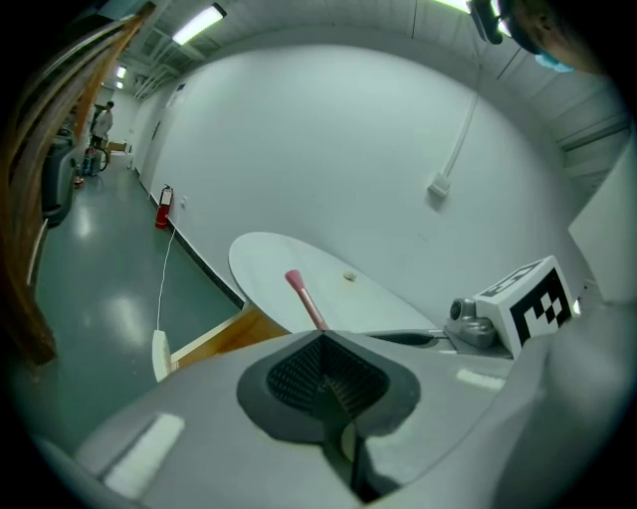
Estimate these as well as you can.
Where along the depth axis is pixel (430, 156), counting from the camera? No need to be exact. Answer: 555 mm
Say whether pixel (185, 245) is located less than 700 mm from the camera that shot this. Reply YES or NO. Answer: NO
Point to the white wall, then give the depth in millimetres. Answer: (328, 149), 689 mm
